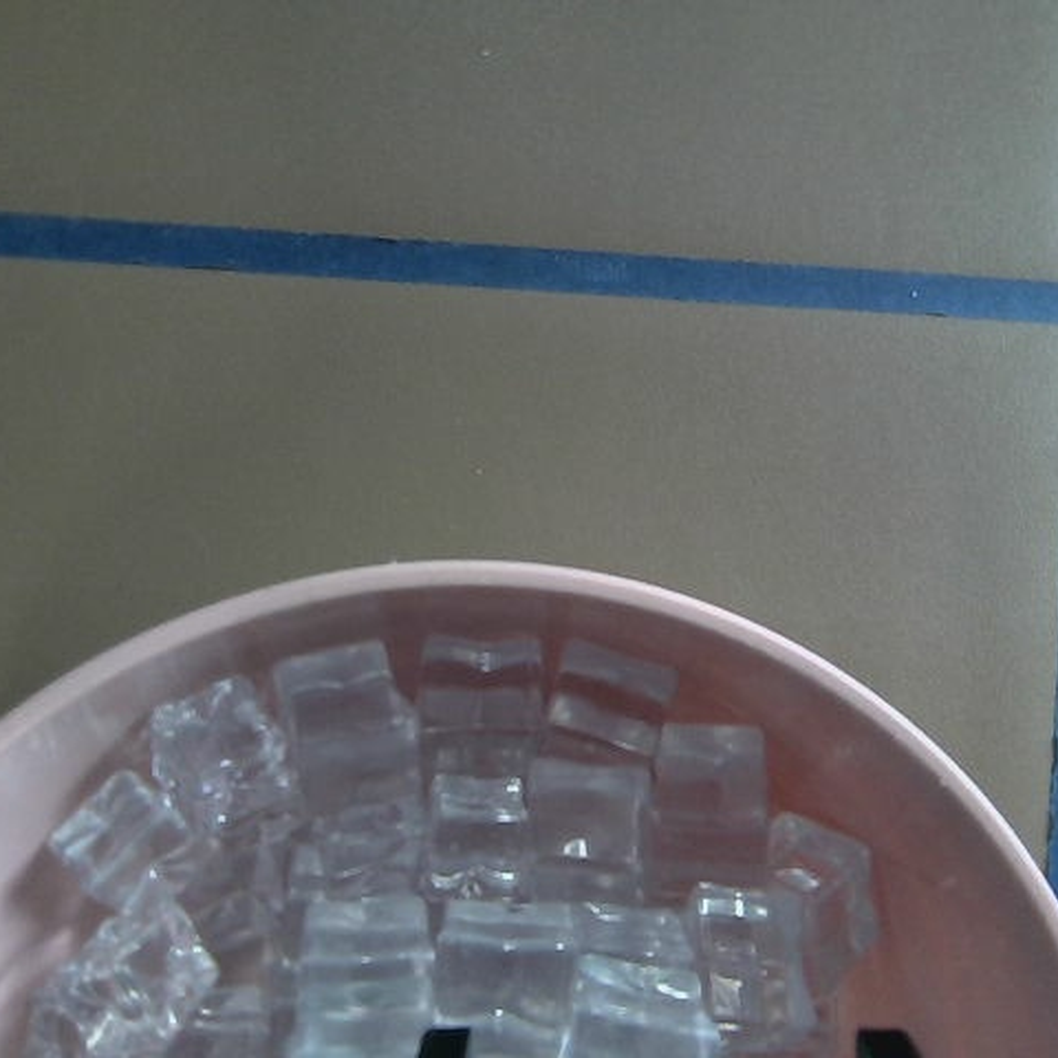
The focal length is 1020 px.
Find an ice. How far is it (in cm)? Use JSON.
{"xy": [217, 748], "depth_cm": 18.4}
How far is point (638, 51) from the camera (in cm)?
24.1
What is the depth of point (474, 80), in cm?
23.8
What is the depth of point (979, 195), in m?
0.248
